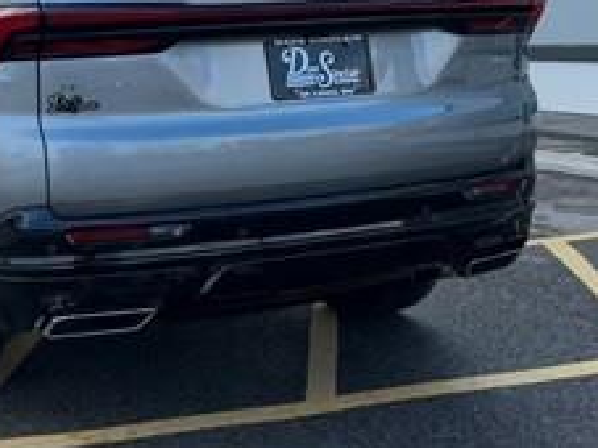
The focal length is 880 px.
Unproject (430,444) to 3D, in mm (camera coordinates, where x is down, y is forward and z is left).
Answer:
(699, 3026, -408)

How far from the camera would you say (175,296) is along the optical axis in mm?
2411

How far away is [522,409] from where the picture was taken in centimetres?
329

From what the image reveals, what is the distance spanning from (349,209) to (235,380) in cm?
120

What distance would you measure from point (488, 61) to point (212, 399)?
1.55m

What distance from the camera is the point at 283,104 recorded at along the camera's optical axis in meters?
2.43

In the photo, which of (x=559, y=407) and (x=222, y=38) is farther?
(x=559, y=407)

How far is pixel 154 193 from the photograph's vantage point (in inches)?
90.3

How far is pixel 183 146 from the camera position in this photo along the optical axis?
2.30 metres

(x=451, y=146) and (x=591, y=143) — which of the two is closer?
(x=451, y=146)

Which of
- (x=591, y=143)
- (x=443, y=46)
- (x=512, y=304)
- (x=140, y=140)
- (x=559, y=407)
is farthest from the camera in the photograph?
(x=591, y=143)

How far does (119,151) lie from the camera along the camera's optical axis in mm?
2251

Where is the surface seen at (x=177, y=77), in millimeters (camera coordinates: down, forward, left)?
(-389, 2298, 325)

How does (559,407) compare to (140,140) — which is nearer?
(140,140)

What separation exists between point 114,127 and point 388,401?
5.25 ft

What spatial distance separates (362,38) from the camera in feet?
8.35

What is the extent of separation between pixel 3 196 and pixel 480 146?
143 centimetres

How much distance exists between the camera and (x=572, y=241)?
216 inches

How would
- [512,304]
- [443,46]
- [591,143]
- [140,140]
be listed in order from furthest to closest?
1. [591,143]
2. [512,304]
3. [443,46]
4. [140,140]

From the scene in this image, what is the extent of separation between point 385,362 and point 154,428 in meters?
1.04

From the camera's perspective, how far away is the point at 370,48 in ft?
8.40

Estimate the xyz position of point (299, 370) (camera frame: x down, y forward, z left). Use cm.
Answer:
(57, 359, 1)

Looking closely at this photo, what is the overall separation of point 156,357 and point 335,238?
142 cm
